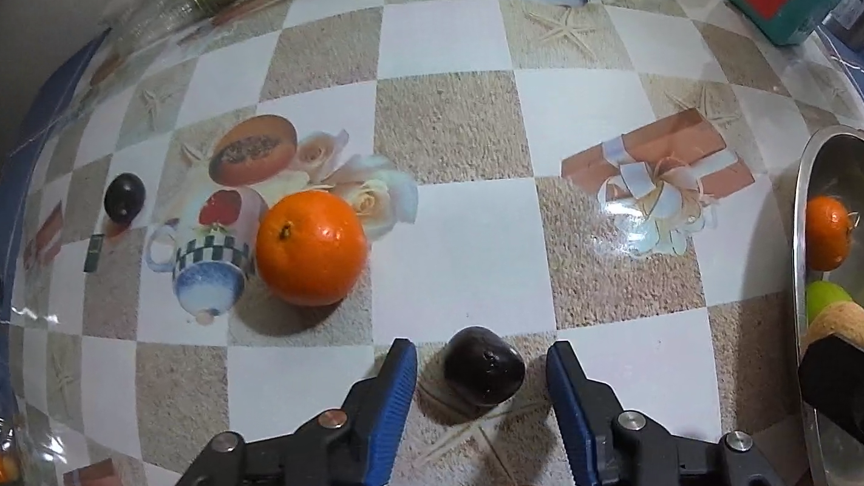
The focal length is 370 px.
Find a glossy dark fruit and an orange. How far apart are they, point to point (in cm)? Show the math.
Glossy dark fruit: pixel (483, 369), depth ~ 10.6 cm
Orange: pixel (311, 243), depth ~ 10.6 cm
Gap across the image ~ 6.4 cm
Depth gap = 10.6 - 10.6 = 0.0 cm
Total distance = sqrt(gap across the image**2 + depth gap**2) = sqrt(6.4**2 + 0.0**2) = 6.4 cm
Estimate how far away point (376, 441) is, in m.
0.07
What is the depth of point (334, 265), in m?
0.11
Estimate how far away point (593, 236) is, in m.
0.14
